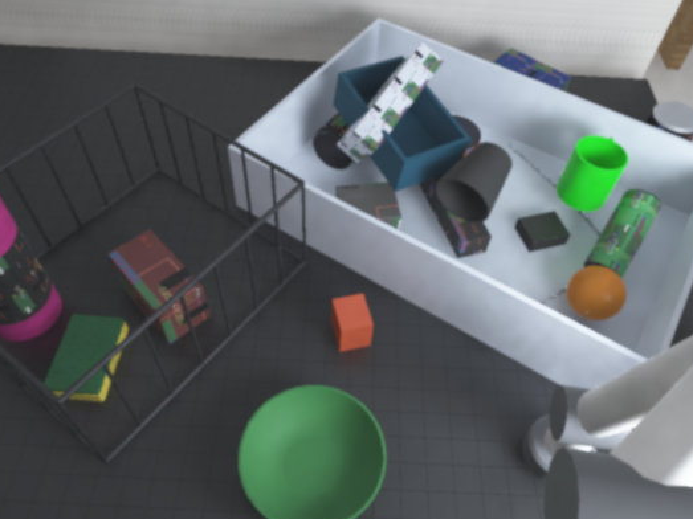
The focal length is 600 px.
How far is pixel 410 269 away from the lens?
784 mm

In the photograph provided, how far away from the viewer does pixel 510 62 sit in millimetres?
1052

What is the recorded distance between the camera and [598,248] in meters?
0.837

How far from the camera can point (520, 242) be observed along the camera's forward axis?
0.903 metres

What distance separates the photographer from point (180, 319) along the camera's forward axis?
762 mm

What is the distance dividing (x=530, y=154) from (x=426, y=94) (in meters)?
0.230

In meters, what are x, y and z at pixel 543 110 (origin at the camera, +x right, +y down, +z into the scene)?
(0.318, -0.240, 0.971)

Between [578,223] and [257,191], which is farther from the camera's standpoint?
[578,223]

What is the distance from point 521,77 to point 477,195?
0.225 m

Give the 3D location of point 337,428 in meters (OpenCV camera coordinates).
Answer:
(-0.011, 0.199, 0.713)

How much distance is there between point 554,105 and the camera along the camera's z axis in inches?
37.56

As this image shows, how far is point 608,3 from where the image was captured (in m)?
1.087

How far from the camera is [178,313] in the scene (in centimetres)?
74.9

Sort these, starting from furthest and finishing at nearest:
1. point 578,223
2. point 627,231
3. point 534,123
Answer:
point 534,123, point 578,223, point 627,231

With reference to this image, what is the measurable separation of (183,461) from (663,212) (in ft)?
2.606

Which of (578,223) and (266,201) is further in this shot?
(578,223)

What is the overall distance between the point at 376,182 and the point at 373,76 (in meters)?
0.164
